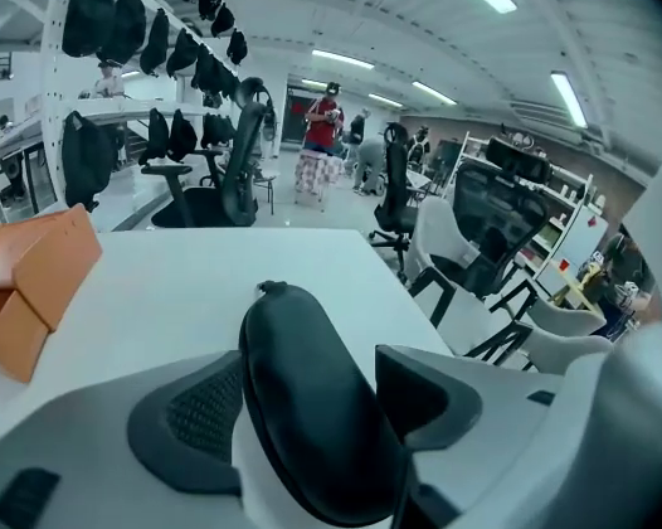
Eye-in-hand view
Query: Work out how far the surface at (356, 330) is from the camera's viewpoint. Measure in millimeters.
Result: Around 199 millimeters.
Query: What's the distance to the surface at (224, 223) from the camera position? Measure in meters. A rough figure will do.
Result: Around 0.91 meters.
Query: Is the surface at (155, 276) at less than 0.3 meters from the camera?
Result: Yes.
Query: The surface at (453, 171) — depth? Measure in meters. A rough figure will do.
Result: Around 4.00 meters.
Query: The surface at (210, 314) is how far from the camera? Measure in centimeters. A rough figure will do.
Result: Around 17 centimeters.
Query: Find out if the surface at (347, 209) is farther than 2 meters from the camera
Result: Yes.
